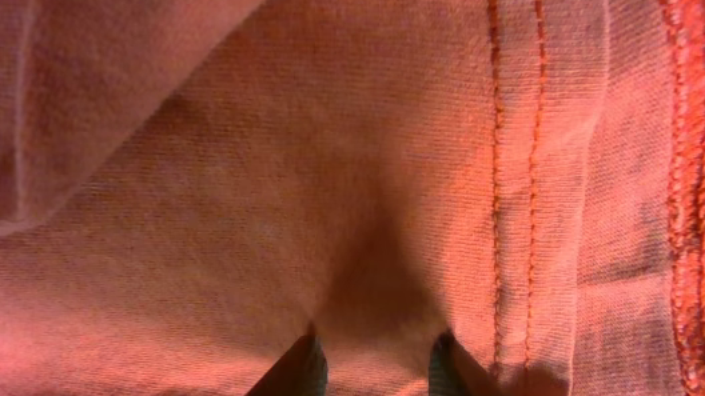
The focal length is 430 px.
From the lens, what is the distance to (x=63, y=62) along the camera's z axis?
66 mm

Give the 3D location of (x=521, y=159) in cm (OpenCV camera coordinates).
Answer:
(2.8, -0.6, 7.0)

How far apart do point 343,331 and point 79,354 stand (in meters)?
0.056

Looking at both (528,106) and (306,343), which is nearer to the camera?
(528,106)

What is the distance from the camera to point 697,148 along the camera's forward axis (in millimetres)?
65

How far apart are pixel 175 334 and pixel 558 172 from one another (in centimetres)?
8.0

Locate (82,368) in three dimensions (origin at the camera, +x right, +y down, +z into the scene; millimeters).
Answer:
(-58, 37, 95)

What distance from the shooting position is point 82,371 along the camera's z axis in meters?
0.095

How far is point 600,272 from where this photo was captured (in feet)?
0.251

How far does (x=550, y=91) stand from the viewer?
0.063m

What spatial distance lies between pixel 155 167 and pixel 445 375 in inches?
2.56

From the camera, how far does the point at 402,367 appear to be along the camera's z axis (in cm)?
9.1

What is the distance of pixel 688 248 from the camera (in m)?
0.070

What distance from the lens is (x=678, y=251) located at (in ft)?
0.232

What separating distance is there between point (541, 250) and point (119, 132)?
0.247ft

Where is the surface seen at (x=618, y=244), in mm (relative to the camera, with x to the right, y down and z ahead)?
(47, 8, 74)

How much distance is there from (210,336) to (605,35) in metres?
0.091

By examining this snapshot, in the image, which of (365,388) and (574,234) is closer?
(574,234)

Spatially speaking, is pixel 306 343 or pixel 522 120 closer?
pixel 522 120

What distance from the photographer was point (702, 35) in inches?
2.42
